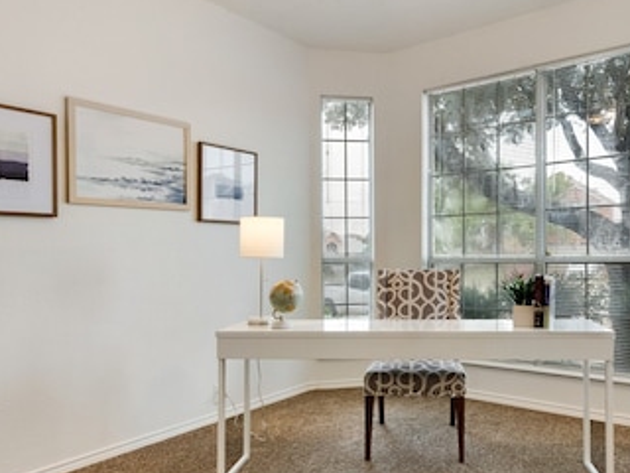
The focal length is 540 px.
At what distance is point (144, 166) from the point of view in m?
3.40

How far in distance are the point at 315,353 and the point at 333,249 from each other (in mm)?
1997

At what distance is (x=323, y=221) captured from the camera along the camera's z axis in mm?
4559

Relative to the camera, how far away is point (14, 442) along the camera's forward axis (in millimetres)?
2774

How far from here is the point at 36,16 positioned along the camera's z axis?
9.64 ft

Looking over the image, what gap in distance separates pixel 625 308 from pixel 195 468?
277 centimetres

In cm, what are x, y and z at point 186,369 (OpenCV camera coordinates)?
(-79, 85, 359)

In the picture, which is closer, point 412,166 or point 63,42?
point 63,42

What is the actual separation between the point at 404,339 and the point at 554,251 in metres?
1.77

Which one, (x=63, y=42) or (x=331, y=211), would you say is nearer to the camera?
(x=63, y=42)

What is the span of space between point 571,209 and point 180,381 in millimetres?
2842

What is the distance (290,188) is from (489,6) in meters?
1.96

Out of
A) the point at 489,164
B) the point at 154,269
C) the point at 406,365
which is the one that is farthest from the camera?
the point at 489,164

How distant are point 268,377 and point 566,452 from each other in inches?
84.5

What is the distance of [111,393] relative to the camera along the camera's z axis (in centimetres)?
318

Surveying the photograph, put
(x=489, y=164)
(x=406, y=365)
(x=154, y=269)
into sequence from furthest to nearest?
(x=489, y=164), (x=154, y=269), (x=406, y=365)

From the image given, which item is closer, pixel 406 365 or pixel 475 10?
pixel 406 365

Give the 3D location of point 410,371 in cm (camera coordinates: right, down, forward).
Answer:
(53, 72, 285)

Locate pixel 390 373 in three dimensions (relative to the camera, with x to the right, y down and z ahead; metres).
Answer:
(0.42, 0.74, 2.87)

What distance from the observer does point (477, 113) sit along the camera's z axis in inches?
163

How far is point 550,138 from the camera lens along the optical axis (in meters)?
3.72

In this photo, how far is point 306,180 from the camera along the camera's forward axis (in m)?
4.51

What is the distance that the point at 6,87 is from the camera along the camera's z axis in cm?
283
